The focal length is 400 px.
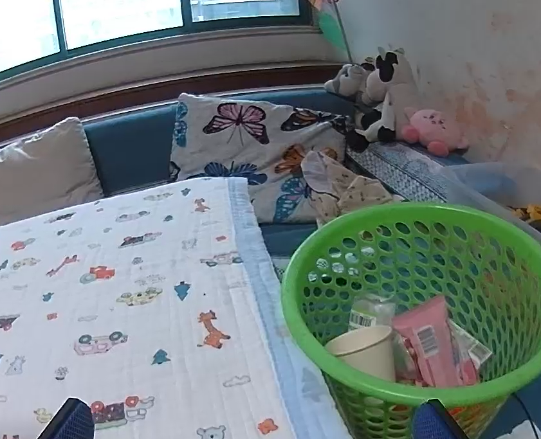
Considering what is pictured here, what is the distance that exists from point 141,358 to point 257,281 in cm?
14.2

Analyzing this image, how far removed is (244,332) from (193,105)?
1096 millimetres

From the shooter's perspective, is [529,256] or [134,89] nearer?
[529,256]

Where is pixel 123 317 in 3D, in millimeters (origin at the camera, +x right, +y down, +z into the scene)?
(-145, 93, 362)

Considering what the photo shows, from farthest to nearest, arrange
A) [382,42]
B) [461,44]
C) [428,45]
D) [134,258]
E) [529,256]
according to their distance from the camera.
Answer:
[382,42] > [428,45] > [461,44] > [134,258] > [529,256]

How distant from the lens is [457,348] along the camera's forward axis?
38.5cm

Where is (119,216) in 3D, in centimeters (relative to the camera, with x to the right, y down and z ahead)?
(-23.4, -1.1, 58.9)

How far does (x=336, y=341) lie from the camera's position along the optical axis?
40.3 cm

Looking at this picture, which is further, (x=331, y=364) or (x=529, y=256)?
(x=529, y=256)

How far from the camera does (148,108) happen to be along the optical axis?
1.365m

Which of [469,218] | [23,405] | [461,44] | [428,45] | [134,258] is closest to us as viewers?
[23,405]

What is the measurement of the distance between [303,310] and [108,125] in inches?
46.87

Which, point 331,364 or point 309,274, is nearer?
point 331,364

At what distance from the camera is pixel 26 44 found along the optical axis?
1.753 meters

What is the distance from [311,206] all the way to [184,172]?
43.1 centimetres

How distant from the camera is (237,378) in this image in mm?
284

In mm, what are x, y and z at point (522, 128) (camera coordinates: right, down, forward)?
(670, -276, 897)

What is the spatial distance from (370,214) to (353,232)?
0.028 m

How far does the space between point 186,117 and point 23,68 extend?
128.8 centimetres

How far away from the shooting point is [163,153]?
1.332 metres

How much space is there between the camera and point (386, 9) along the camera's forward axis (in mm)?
1369

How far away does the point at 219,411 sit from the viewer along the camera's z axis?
10.07 inches

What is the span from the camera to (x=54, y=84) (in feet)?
5.716
